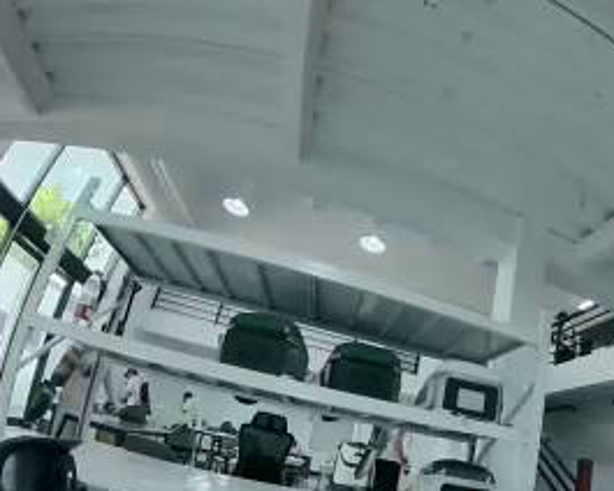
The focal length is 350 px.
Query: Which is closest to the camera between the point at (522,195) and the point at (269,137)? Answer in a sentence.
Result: Between the point at (269,137) and the point at (522,195), the nearer to the camera turns out to be the point at (522,195).
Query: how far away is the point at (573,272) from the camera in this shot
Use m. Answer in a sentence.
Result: From the lens, the point at (573,272) is about 1.84 m away.
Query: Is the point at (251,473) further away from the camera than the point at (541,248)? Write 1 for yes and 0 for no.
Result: 1
